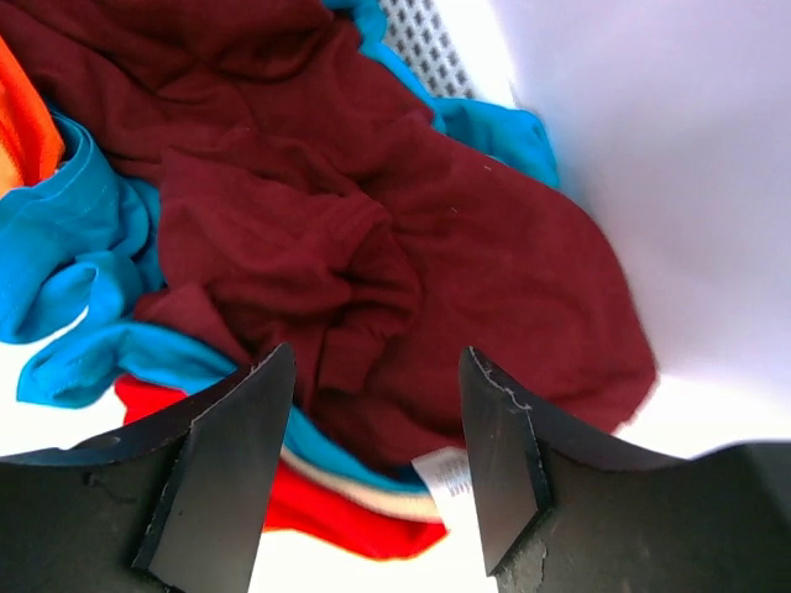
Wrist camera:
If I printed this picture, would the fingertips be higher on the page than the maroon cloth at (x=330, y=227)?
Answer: no
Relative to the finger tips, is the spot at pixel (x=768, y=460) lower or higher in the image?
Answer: lower
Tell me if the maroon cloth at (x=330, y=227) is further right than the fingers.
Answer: no
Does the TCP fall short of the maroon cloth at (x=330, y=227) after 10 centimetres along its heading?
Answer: no
